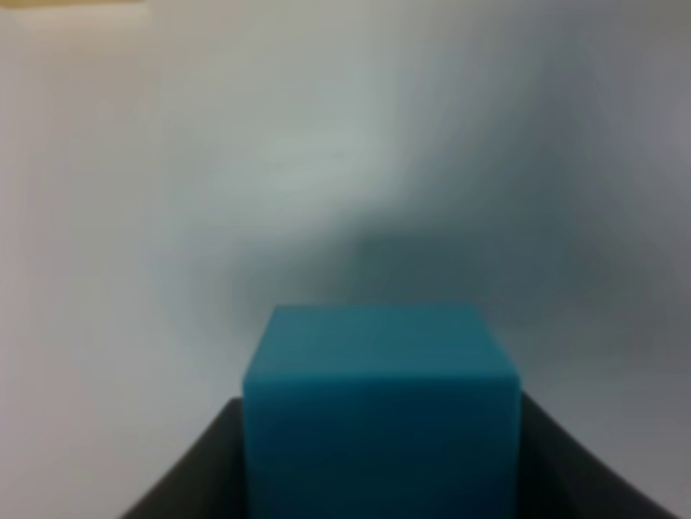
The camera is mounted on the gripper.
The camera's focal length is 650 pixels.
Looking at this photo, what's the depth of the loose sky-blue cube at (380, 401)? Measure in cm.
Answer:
I'd say 10.1 centimetres.
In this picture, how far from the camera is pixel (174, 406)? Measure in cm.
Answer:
Roughly 19.7 centimetres.
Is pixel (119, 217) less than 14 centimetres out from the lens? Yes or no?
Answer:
No.
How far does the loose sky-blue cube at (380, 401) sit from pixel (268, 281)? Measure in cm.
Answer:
approx 9.0 centimetres
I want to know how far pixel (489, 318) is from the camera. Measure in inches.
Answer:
I'd say 7.0 inches.
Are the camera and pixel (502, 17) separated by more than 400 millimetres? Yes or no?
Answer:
No.
